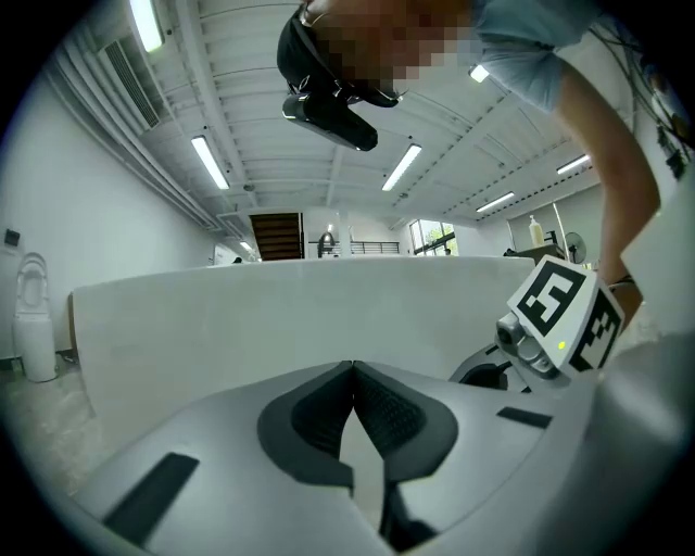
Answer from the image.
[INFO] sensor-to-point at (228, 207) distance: 3.16 m.
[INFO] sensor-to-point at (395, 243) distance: 6.06 m.
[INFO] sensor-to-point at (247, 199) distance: 3.16 m.
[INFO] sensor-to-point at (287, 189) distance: 3.13 m.
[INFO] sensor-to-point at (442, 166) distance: 2.50 m.
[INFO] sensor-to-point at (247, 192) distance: 2.75 m.
